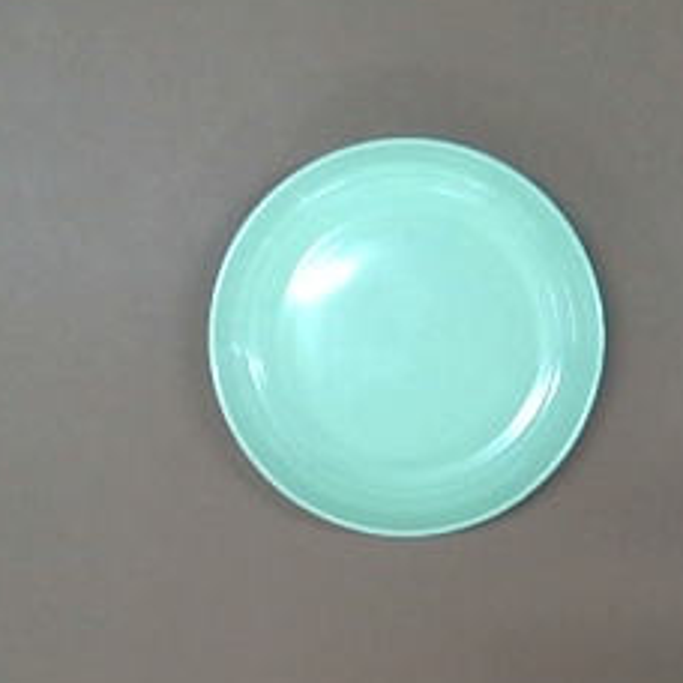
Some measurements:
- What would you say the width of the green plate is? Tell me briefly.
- Approximately 201 mm.
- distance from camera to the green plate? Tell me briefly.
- Roughly 608 mm.
